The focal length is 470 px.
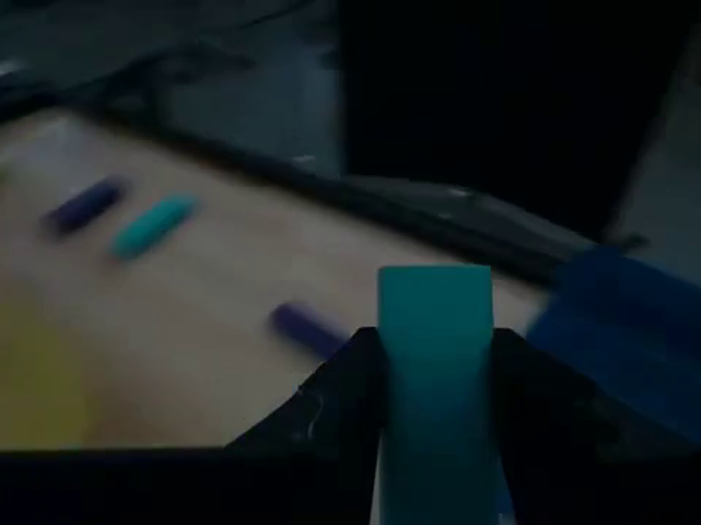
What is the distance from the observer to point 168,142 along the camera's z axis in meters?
0.557

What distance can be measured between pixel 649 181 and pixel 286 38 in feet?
8.164

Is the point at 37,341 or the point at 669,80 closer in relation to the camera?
the point at 37,341

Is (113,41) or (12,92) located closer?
(12,92)

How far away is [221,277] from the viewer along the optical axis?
0.403 meters

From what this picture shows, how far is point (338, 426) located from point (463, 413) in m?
0.038

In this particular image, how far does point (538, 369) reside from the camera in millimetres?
79

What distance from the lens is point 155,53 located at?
303.9 centimetres

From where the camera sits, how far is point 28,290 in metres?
0.397

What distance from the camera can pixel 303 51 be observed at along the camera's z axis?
312.3 cm

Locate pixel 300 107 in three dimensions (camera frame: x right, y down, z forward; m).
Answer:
(-0.259, -0.814, 2.524)

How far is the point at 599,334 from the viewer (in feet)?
1.097

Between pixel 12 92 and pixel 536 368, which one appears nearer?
pixel 536 368

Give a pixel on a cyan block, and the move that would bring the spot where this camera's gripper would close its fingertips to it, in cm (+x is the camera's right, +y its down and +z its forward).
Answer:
(433,312), offset (-0.3, -0.9, -1.4)

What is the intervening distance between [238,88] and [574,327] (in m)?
2.706

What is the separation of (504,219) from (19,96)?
59.82 inches

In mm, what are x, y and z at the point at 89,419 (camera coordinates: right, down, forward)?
(-162, 98, 309)

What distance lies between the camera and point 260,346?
349 millimetres
